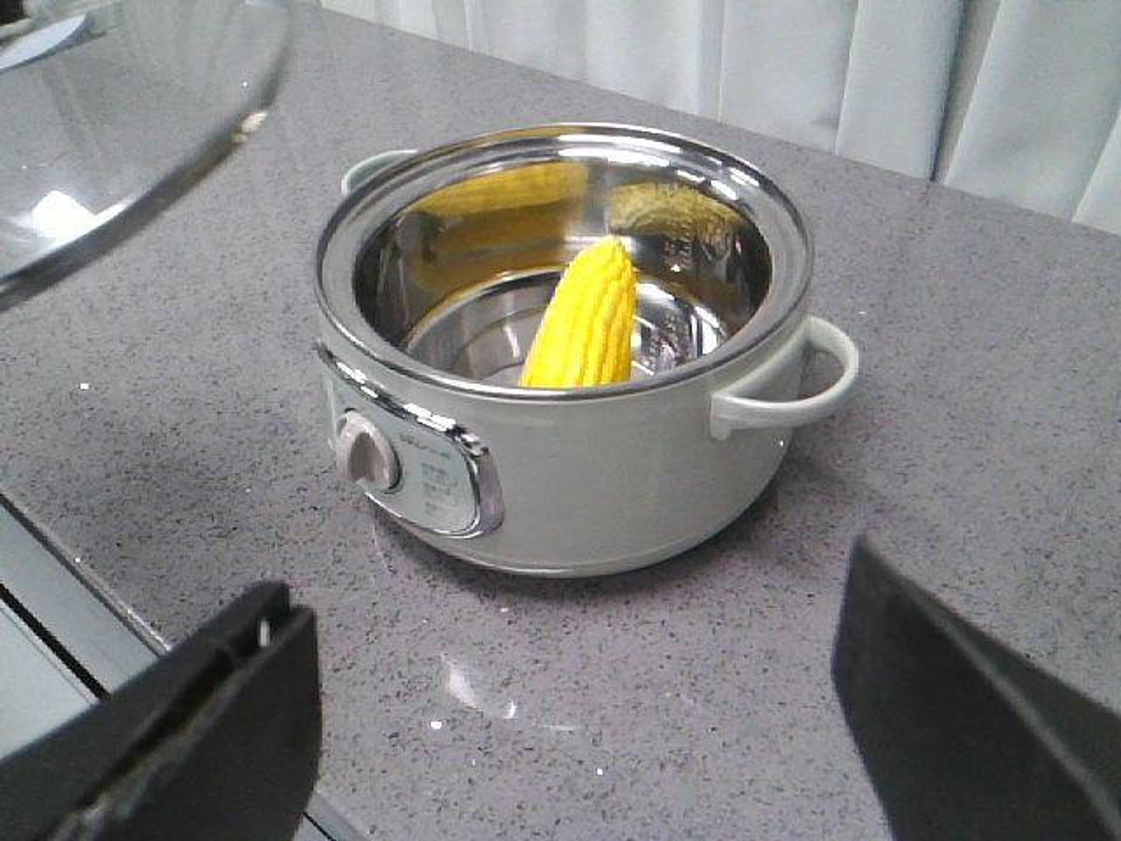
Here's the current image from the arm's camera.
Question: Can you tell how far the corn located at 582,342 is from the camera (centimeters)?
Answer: 42 centimetres

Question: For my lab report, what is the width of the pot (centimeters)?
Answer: 22 centimetres

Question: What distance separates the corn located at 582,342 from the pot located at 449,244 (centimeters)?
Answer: 12 centimetres

